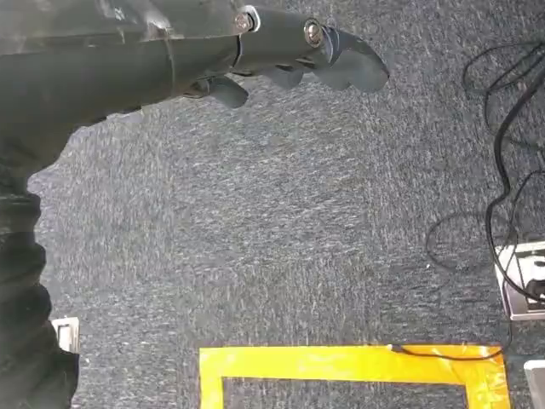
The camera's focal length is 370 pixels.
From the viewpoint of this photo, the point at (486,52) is 24in away.
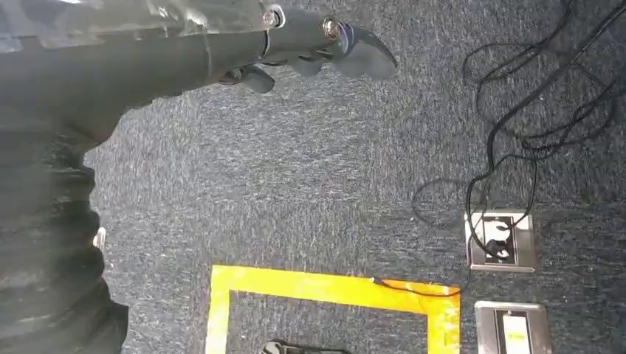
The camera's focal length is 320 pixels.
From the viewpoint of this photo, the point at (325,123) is 30in away.
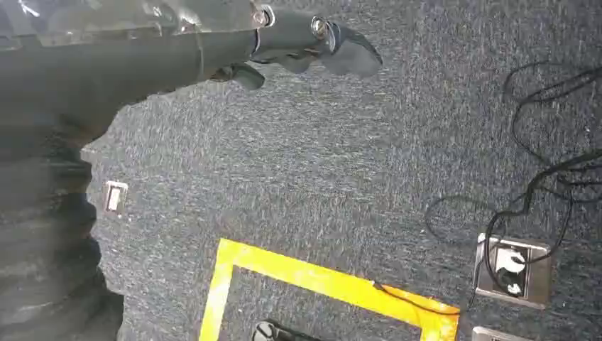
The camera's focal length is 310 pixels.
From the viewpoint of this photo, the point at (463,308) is 22in away.
